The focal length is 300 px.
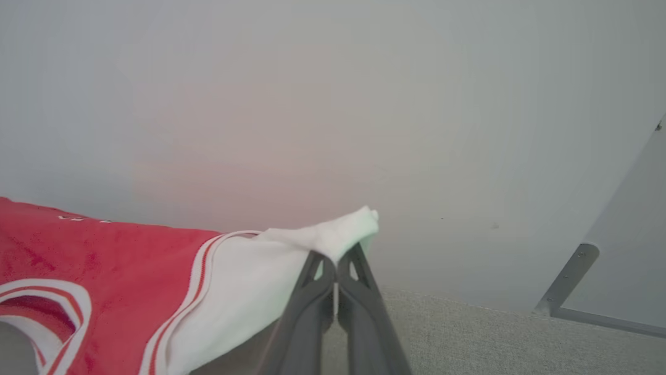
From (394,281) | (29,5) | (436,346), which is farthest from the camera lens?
(394,281)

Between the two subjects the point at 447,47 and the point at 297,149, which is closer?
the point at 447,47

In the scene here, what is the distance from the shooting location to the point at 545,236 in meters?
0.380

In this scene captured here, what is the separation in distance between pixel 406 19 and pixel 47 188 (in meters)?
0.631

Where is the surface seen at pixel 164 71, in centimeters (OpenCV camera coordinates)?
(-18.9, -12.9, 33.8)

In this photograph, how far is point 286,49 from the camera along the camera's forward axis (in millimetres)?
299

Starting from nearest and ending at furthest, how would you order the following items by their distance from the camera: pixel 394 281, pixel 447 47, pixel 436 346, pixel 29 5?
1. pixel 436 346
2. pixel 447 47
3. pixel 29 5
4. pixel 394 281

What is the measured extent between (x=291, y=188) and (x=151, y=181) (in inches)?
8.63

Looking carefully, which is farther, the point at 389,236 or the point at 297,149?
the point at 389,236

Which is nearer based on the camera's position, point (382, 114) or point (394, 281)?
point (382, 114)

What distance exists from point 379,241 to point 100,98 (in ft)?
1.346

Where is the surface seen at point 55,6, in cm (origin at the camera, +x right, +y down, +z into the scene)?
(-29.7, -19.4, 31.0)

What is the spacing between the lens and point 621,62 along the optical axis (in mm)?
250

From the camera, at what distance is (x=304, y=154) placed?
37.1 cm

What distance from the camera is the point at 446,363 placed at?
22.5 centimetres

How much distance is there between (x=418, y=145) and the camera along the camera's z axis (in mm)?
335

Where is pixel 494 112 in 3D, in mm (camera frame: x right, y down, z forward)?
(157, -73, 298)

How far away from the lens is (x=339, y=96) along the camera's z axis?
1.043ft

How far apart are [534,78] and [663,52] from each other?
0.099m

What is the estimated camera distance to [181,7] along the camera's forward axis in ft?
0.955

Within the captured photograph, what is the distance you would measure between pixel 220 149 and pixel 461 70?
290 mm

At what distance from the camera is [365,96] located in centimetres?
31.3

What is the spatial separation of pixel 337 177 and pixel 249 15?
197 mm
